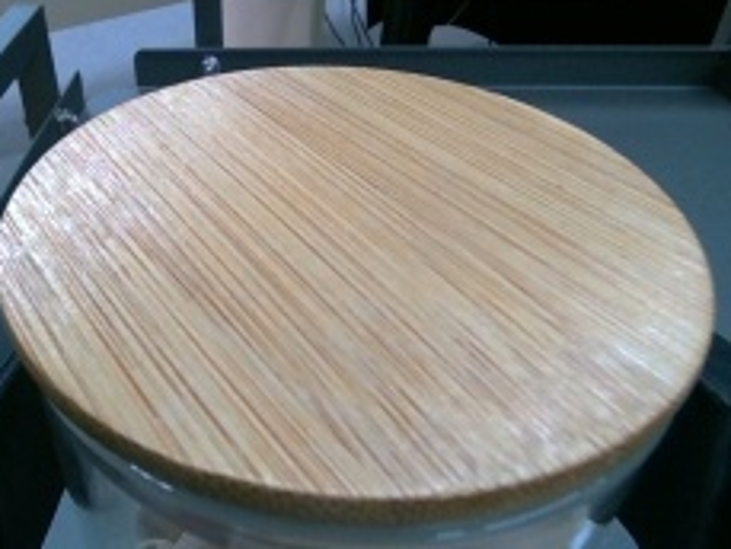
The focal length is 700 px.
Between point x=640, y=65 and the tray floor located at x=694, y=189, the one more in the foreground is the tray floor located at x=694, y=189.
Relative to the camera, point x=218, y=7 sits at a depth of 281 millimeters.
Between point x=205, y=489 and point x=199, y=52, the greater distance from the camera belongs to point x=199, y=52.
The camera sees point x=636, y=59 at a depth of 319 millimeters.
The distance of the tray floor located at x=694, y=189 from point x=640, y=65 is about 85 millimeters.
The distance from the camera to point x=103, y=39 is 1889 millimeters.
